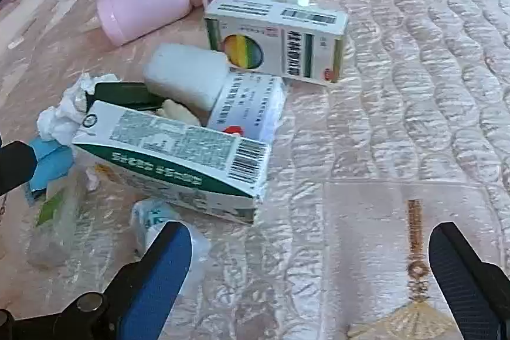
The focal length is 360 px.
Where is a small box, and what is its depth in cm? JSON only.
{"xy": [270, 38], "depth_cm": 24.0}
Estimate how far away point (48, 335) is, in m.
0.06
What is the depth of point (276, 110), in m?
0.26
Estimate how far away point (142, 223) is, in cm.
19.4
